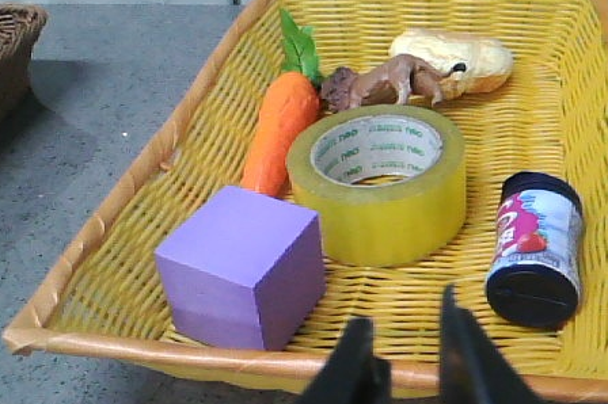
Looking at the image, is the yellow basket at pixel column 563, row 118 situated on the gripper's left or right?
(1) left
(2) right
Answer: 2
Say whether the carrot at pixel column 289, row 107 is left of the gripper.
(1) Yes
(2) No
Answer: 1
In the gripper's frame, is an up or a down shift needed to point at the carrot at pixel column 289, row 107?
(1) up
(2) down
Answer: 2
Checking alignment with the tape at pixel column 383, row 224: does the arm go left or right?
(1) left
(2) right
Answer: 1
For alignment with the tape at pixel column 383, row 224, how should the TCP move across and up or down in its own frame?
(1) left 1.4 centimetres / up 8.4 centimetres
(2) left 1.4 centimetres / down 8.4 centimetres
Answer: 2
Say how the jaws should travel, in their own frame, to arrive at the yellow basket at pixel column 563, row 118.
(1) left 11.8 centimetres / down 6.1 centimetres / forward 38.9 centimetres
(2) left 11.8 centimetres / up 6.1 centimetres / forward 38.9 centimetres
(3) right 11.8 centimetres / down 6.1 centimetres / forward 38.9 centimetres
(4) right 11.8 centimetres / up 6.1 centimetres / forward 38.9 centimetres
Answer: 3
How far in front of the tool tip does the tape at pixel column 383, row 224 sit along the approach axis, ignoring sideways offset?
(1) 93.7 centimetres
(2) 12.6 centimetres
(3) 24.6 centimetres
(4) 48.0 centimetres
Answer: 3
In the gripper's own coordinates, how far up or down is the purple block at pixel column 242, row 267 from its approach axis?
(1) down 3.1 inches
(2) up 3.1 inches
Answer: 1
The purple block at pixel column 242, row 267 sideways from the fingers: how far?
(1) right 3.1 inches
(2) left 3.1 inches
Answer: 2
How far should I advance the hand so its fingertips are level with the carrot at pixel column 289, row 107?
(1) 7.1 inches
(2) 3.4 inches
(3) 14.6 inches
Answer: 3
